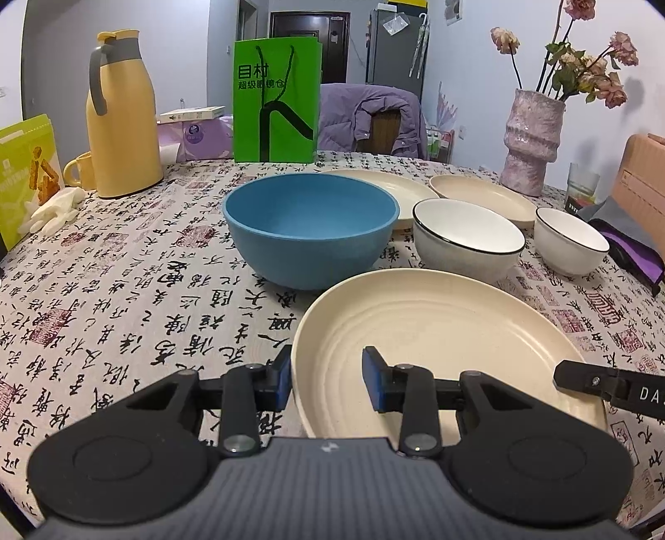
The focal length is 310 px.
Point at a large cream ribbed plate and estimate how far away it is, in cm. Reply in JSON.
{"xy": [444, 323], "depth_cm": 21.0}
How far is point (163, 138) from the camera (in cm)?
59.8
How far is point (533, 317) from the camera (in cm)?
19.6
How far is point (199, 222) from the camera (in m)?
0.380
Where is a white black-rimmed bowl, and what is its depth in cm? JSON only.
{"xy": [458, 224], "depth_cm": 32.0}
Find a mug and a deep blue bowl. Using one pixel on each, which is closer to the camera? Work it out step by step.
Mug: pixel (84, 162), depth: about 47.2 cm
Deep blue bowl: pixel (326, 212), depth: about 32.2 cm
Comparison: 32.2 < 47.2
Answer: deep blue bowl
